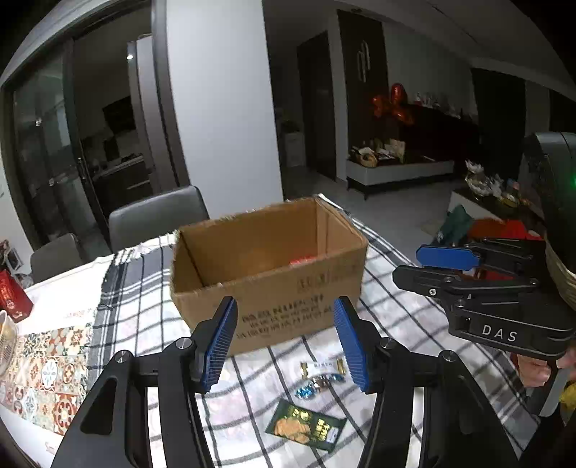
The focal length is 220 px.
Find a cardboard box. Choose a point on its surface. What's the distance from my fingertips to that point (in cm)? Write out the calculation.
Where the fingertips would meet: pixel (284, 302), depth ≈ 13.1 cm
Cardboard box: pixel (261, 255), depth ≈ 38.4 cm
Ahead = object depth - fingertip depth = 38.4 - 13.1 = 25.3 cm
Right of the fingertips ≈ -4.2 cm
Down from the fingertips ≈ -1.5 cm
Total distance = √(ahead² + right² + down²) = √(25.3² + (-4.2)² + (-1.5)²) = 25.7 cm
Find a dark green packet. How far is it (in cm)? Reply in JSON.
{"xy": [295, 423], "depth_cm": 19.9}
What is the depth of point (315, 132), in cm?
292.8
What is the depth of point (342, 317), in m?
0.10
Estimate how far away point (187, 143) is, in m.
1.13
